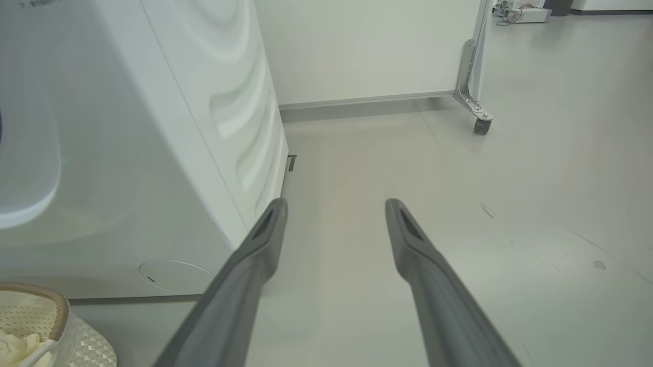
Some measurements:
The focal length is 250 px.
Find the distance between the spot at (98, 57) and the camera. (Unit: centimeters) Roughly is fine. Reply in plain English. The depth at the spot at (98, 57) is 18 centimeters.
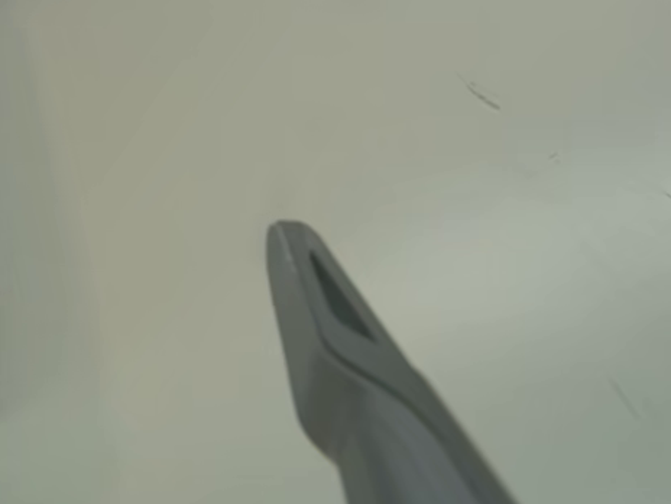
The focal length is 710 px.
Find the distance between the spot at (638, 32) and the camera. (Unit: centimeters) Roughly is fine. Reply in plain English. The depth at the spot at (638, 32) is 72 centimeters.
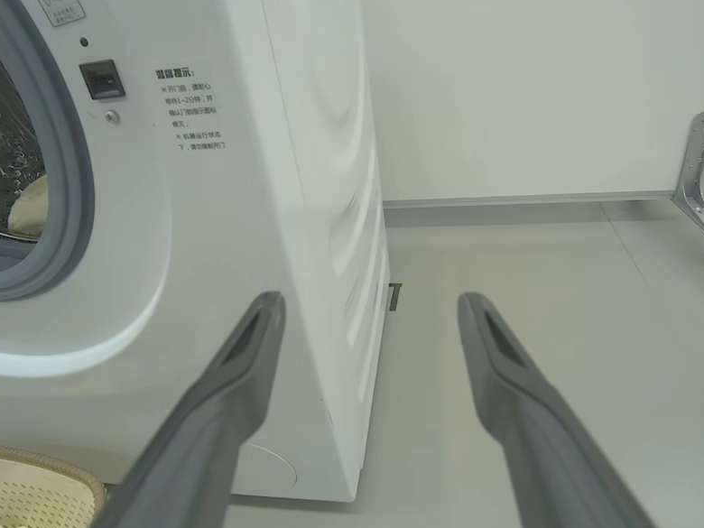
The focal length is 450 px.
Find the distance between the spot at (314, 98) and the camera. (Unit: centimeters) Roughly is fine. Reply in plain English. The depth at the spot at (314, 98) is 39 centimeters.
